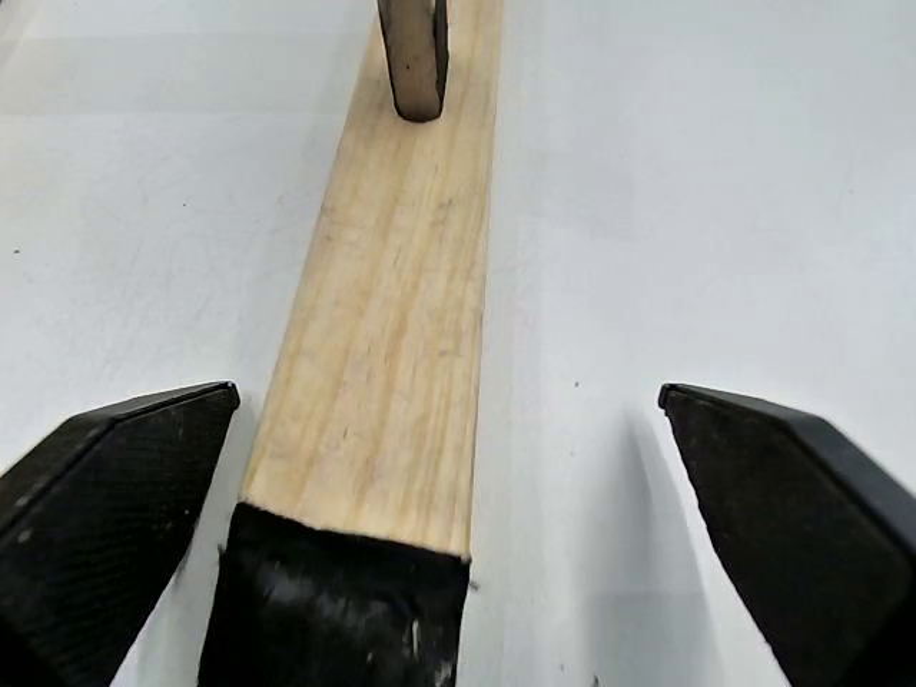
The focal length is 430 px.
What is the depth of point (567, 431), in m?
0.10
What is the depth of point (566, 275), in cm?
12.2
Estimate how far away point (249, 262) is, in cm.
12.3
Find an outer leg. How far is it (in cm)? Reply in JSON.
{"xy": [415, 25], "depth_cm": 10.0}
